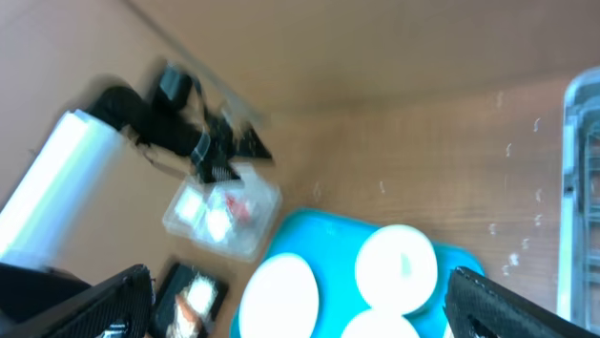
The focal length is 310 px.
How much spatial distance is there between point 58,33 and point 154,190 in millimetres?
490

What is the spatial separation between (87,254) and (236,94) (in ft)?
2.17

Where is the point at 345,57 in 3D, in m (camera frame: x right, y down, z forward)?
(0.099, -0.240, 0.667)

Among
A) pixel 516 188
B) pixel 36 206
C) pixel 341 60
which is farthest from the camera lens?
pixel 341 60

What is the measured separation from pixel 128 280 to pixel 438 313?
435 millimetres

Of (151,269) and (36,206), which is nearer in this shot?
(36,206)

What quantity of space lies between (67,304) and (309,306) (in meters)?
0.51

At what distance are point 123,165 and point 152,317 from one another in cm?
44.6

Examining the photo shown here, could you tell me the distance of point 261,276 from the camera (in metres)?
0.63

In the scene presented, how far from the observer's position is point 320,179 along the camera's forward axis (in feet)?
2.34

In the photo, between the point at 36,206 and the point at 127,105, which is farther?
the point at 127,105

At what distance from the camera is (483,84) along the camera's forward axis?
579mm

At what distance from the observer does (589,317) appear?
1.064 feet

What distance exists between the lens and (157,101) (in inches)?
16.96

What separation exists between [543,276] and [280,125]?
0.74 metres

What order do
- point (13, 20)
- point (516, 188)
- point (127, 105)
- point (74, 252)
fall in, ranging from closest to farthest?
point (127, 105), point (516, 188), point (13, 20), point (74, 252)

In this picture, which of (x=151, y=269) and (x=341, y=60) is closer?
(x=341, y=60)

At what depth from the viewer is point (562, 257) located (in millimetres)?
287

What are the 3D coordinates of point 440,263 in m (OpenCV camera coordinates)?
(0.203, 0.136, 0.446)

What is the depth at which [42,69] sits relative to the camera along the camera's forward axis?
2.571 ft

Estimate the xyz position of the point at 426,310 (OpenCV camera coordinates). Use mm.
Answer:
(174, 194, 423)

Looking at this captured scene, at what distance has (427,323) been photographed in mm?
414

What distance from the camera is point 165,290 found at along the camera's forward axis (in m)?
0.83
